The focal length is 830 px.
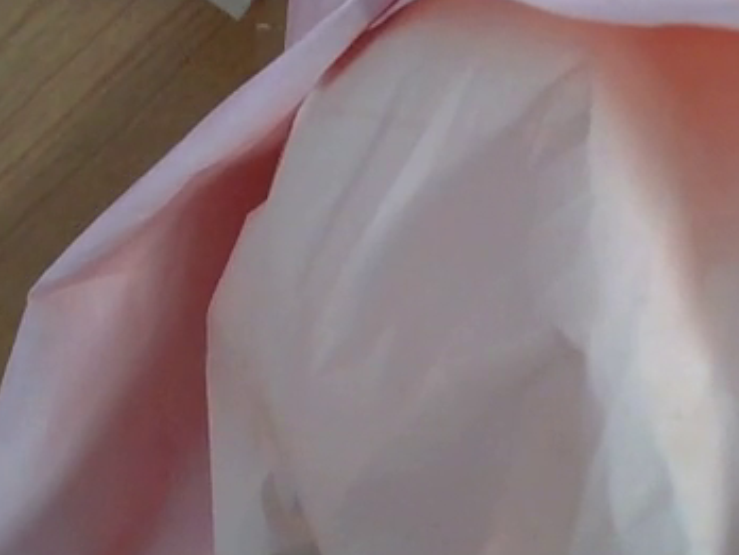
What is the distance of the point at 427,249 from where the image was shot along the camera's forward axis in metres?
0.072

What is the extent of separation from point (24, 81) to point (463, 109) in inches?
4.51

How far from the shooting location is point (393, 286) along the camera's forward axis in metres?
0.072

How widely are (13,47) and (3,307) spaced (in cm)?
5.0

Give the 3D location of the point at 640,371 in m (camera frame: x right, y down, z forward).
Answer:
(0.020, 0.007, 0.061)

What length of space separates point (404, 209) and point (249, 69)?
0.323 feet

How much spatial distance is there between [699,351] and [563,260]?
0.042ft

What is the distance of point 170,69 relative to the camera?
0.162m

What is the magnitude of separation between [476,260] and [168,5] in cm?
11.8

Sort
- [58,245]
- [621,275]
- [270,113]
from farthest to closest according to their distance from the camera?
[58,245] > [270,113] > [621,275]

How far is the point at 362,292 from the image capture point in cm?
7.3

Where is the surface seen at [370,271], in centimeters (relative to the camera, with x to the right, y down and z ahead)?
(0.0, -0.1, 7.3)

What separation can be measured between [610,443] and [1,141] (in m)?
0.136

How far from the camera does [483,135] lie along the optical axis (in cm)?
7.4

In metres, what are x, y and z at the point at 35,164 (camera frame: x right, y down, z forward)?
(-0.062, -0.021, 0.157)

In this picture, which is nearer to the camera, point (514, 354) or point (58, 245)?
point (514, 354)

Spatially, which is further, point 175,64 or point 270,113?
point 175,64

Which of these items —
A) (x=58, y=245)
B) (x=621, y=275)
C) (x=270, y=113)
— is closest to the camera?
(x=621, y=275)

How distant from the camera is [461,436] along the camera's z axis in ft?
0.217

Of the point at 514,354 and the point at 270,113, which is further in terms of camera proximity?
the point at 270,113

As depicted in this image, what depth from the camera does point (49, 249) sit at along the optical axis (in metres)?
0.154

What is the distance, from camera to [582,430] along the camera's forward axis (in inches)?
2.41

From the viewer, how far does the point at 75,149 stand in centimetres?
15.8
